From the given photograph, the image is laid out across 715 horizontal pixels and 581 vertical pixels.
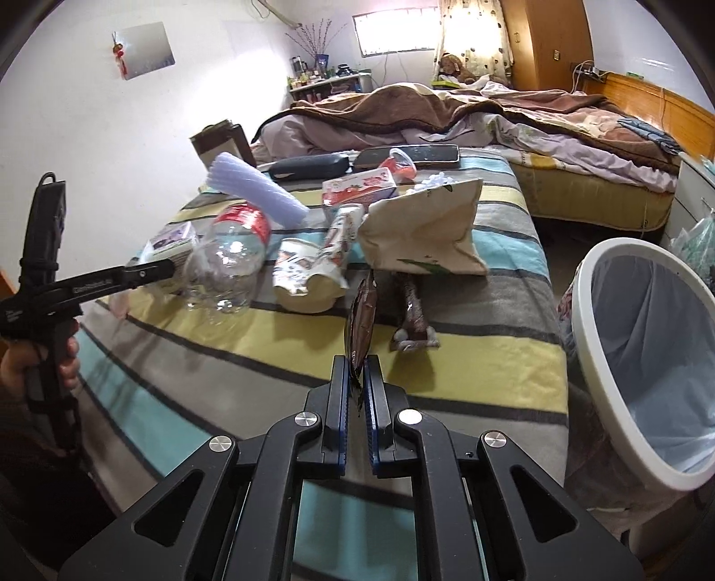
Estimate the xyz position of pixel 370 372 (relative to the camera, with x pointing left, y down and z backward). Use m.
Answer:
(-0.008, 0.030, -0.107)

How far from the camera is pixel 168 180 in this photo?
122.1 cm

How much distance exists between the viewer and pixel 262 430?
0.138m

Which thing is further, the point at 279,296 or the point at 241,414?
the point at 279,296

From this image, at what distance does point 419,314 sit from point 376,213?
6.5cm

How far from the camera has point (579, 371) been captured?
12.6 centimetres

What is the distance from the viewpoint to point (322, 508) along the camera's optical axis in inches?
4.01

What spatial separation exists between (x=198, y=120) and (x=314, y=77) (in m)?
1.397

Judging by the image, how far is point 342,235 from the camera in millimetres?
184

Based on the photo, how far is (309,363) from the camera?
16.5 cm

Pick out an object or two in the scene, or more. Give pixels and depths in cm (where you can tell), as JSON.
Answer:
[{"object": "brown wrapper", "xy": [361, 317], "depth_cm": 13.8}, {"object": "white bin", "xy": [644, 352]}]

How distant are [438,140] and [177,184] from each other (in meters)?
1.418

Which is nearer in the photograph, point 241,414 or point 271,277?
point 241,414

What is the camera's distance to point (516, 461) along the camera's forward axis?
0.178 ft

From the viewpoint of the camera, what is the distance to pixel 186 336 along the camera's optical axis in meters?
0.207

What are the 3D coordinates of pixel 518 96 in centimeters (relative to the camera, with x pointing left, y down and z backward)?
(-97.5, -115.5, -104.8)

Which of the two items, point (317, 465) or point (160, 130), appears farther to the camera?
point (160, 130)

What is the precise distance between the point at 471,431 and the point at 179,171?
5.821 ft
